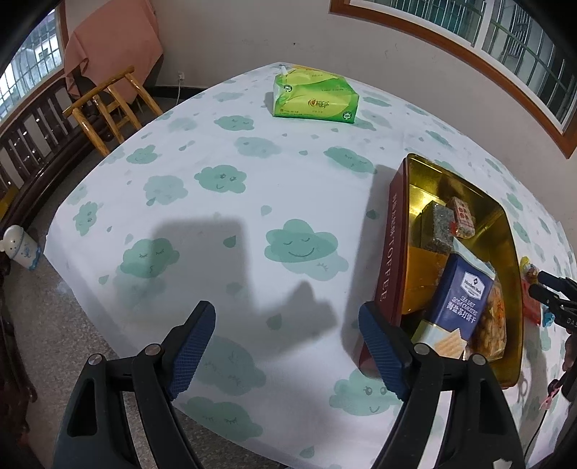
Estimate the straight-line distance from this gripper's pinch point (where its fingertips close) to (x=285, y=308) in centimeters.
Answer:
4.7

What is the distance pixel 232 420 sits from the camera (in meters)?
0.127

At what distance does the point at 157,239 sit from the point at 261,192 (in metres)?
0.120

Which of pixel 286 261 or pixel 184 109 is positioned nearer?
pixel 286 261

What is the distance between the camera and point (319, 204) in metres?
0.229

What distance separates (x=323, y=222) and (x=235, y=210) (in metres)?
0.089

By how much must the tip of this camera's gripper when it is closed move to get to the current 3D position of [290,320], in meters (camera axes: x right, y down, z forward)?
(0.003, 0.025, 0.039)

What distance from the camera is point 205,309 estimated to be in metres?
0.100

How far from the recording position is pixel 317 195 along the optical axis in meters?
0.234

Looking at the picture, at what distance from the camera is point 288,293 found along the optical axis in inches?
7.12

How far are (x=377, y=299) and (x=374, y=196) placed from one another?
125 mm

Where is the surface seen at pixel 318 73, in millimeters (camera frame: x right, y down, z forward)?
(51, -274, 276)

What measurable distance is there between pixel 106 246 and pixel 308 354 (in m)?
0.236

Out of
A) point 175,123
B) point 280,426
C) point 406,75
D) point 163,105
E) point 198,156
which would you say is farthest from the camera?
point 163,105

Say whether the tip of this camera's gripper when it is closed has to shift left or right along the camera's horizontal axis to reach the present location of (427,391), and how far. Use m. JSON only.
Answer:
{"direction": "right", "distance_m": 0.044}

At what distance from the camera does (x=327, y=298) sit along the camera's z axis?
0.180m

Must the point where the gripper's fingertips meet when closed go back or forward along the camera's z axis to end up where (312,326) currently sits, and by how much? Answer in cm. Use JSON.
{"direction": "forward", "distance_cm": 3.8}

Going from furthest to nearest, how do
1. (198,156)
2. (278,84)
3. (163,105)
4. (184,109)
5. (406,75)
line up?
(163,105) > (406,75) > (184,109) > (278,84) > (198,156)

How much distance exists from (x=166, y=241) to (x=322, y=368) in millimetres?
182

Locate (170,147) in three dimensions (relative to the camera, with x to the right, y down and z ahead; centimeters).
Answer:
(-17.1, -14.4, 27.1)

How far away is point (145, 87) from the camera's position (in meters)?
1.630

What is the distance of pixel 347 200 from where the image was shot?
0.234 meters

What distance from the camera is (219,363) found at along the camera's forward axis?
14.9 cm

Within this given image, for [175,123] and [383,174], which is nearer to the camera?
[383,174]

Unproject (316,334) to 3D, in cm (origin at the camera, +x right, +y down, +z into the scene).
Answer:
(2.3, 7.0, 16.5)

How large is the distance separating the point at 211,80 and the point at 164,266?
1.821 meters

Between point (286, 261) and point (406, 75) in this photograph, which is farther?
point (406, 75)
